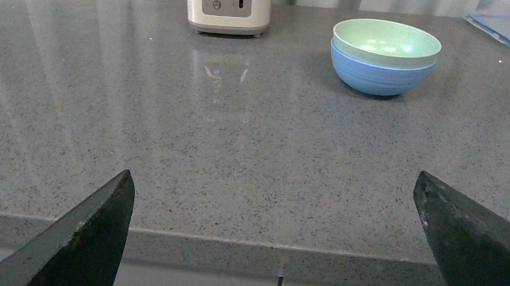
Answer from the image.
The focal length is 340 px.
**Question:** The gripper must shift which way to line up with the blue bowl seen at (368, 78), left or right?
**Answer:** right

**Question:** How far does the hand have to reach forward to get level with the blue bowl? Use m. No need to be exact. Number only.
**Answer:** 0.30

